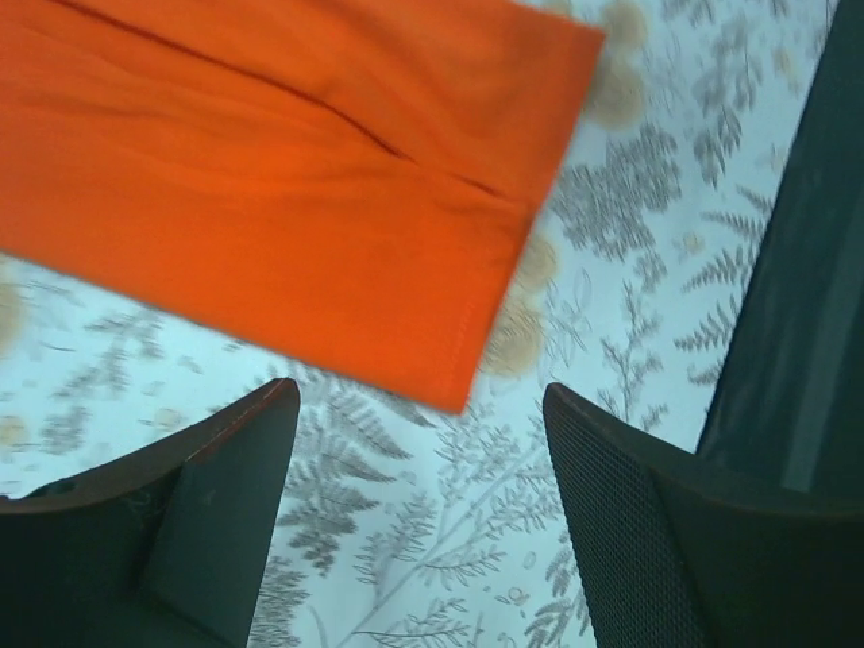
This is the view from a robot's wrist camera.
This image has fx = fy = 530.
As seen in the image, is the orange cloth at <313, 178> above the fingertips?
Yes.
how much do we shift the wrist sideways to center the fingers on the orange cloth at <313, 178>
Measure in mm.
51mm to the left.
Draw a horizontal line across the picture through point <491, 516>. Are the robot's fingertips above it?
Yes.
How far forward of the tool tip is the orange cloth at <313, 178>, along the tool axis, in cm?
About 13cm.
